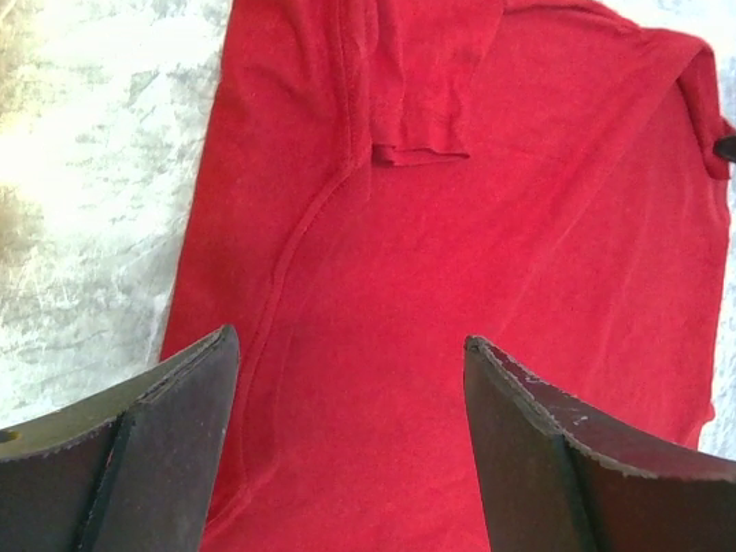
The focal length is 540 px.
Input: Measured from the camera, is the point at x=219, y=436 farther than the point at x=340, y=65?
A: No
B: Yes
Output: A
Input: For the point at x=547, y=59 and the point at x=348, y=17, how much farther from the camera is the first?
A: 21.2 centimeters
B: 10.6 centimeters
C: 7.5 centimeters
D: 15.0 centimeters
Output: B
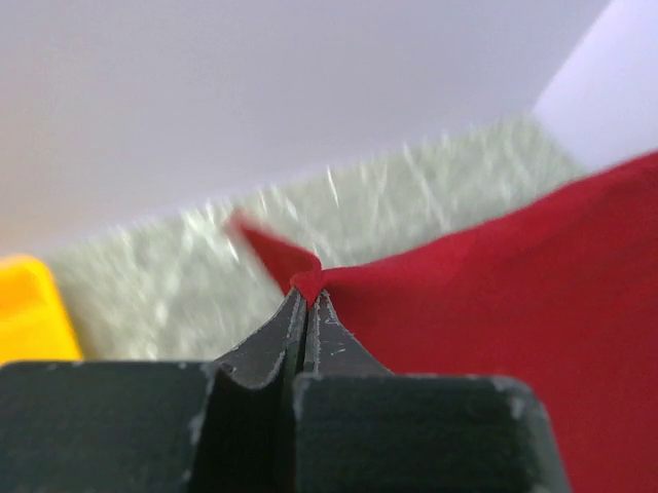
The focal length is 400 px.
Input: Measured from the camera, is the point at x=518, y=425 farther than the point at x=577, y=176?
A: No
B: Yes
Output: A
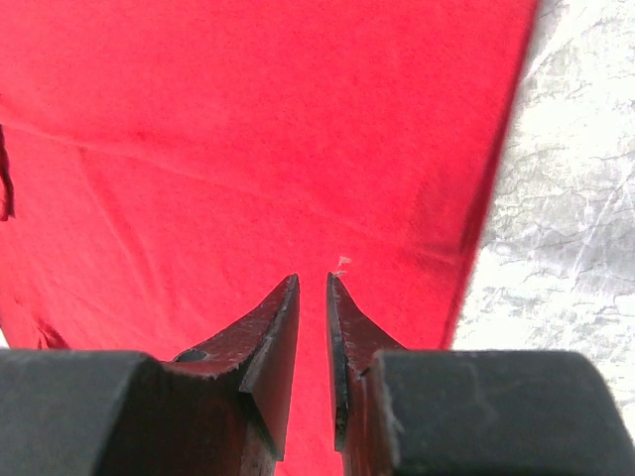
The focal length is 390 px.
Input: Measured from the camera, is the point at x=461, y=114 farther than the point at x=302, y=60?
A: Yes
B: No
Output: B
